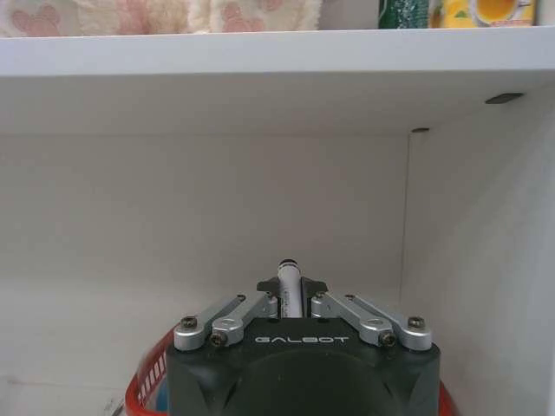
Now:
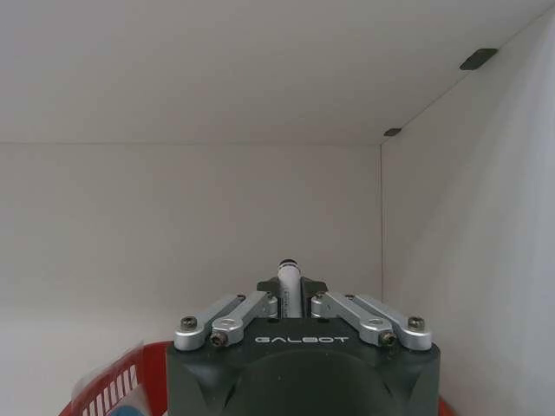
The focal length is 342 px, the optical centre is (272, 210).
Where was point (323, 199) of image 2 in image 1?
[348, 191]
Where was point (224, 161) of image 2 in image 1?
[253, 153]
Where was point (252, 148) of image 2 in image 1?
[281, 140]
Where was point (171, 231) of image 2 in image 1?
[206, 218]
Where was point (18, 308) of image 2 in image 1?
[82, 280]
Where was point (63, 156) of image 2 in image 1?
[107, 148]
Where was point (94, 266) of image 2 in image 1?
[141, 247]
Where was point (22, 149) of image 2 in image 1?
[70, 142]
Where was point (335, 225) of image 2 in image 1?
[358, 216]
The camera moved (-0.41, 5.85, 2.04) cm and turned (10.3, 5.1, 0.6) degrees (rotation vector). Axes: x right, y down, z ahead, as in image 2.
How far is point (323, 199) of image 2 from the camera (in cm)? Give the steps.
In image 1: (348, 191)
Lens distortion: small
Corrected for the turn = (348, 191) rotated by (-10.3, -5.1, -0.6) degrees = (317, 252)
Disparity in y = 252 - 199 = 53 px
Pixels from centre = 252 - 210 = 42 px
Depth = (focal length · move down - pixels from centre · move ahead) / disparity = (342 · 5.85 - 42 · 2.04) / 53 = (2000.7 - 85.68) / 53 = 1915.02 / 53 = 36.1 cm
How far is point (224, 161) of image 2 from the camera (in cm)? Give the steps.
In image 1: (253, 153)
Lens distortion: small
Corrected for the turn = (253, 153) rotated by (-10.3, -5.1, -0.6) degrees = (222, 215)
Disparity in y = 215 - 161 = 54 px
Pixels from centre = 215 - 210 = 5 px
Depth = (focal length · move down - pixels from centre · move ahead) / disparity = (342 · 5.85 - 5 · 2.04) / 54 = (2000.7 - 10.2) / 54 = 1990.5 / 54 = 36.9 cm
